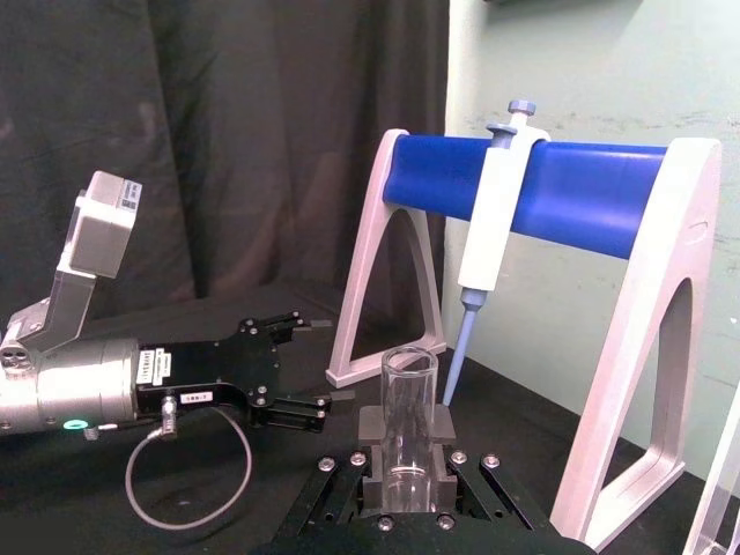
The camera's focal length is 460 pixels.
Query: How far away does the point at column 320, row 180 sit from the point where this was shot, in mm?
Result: 813 millimeters
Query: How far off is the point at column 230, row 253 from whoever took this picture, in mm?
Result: 774 millimeters
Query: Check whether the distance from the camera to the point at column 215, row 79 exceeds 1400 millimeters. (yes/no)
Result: No
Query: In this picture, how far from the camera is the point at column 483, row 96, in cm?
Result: 82.0 centimeters
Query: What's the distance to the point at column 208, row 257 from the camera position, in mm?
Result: 751 millimeters
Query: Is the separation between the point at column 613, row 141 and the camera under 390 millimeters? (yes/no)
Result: No
